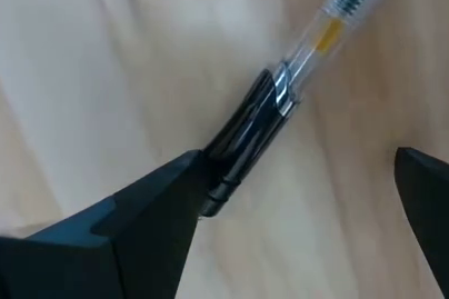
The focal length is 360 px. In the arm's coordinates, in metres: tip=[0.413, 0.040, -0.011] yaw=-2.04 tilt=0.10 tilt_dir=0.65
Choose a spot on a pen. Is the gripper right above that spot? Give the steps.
Pen: at (292, 81)
Going straight down, the gripper lands at: (296, 165)
Offset right in the picture: about -0.002 m
Offset up in the picture: about 0.028 m
Picture right, in the arm's axes = (cos(yaw), sin(yaw)) = (cos(-2.04), sin(-2.04)) = (-0.452, -0.892)
Picture up, in the arm's axes = (-sin(yaw), cos(yaw)) = (0.892, -0.452)
Move = offset right * picture right + offset up * picture up = -0.002 * (-0.452, -0.892) + 0.028 * (0.892, -0.452) = (0.026, -0.011) m
Goal = tip + move = (0.413, 0.040) + (0.026, -0.011) = (0.439, 0.029) m
Distance to move = sqrt(0.026^2 + (-0.011)^2) = 0.028 m
Lined up (within 0.02 m)? 0.028 >= 0.02, so no
